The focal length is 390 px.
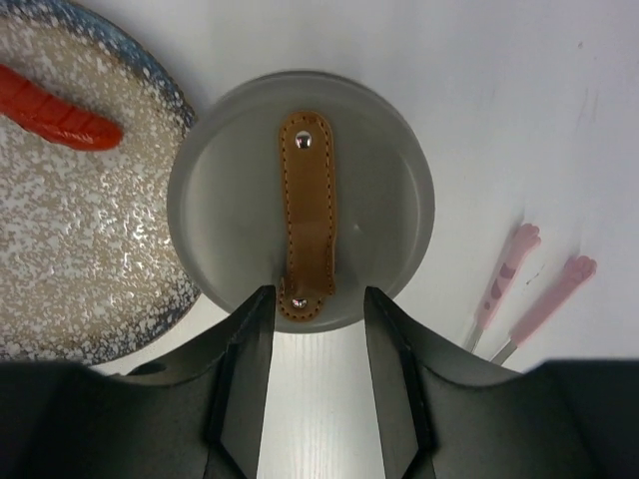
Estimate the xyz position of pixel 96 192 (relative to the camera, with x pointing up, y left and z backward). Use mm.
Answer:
(39, 171, -292)

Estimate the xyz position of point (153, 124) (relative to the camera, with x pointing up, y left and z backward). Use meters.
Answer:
(0.087, 0.124, -0.282)

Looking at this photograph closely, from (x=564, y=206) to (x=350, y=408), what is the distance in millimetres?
263

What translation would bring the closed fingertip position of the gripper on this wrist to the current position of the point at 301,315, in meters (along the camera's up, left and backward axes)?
(-0.010, 0.007, -0.011)

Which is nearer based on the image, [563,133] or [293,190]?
[293,190]

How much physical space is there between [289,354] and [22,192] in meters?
0.24

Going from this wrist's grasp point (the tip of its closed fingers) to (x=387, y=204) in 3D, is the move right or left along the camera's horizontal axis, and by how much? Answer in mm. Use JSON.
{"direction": "right", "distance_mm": 28}

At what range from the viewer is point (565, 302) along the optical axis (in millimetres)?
358

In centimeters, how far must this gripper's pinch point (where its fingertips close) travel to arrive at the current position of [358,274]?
2.1

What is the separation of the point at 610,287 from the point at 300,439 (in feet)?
1.06

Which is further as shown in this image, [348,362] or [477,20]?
[348,362]

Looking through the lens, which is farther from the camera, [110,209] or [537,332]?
[537,332]

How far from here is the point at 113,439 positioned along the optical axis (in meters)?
0.04

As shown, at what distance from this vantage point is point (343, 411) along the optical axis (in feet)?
1.21

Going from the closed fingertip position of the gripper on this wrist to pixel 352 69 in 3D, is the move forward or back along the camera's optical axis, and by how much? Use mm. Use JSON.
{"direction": "forward", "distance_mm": 141}

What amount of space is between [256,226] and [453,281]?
0.789 feet

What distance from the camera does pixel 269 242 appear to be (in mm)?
154

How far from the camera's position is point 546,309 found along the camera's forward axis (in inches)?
13.69

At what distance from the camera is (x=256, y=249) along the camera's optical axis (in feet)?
0.50

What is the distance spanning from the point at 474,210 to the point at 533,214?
0.176 feet

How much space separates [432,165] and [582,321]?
21.4cm

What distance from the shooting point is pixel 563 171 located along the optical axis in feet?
1.07

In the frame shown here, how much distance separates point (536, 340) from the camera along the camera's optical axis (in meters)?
0.37

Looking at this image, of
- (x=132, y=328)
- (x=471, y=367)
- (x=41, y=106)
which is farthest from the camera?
(x=132, y=328)

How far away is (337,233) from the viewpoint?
157mm

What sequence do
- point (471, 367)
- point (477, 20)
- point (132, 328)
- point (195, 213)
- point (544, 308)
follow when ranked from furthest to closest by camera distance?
point (544, 308)
point (132, 328)
point (477, 20)
point (195, 213)
point (471, 367)

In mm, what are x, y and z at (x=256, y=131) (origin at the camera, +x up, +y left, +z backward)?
(41, 25, -143)
